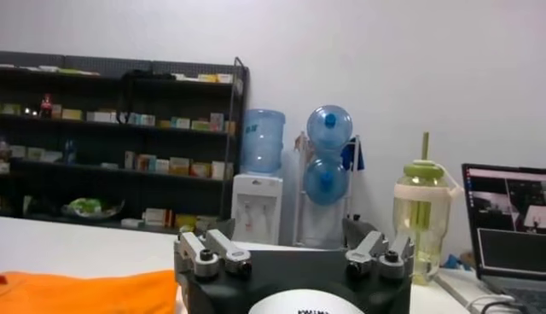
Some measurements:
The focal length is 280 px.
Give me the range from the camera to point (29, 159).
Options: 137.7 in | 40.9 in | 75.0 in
75.0 in
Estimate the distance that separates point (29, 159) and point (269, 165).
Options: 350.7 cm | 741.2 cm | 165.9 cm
165.9 cm
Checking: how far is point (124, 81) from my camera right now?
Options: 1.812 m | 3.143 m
1.812 m
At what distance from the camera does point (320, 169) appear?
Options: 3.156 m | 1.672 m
1.672 m
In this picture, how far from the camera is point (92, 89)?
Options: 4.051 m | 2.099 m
2.099 m
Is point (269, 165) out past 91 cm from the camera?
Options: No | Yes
Yes
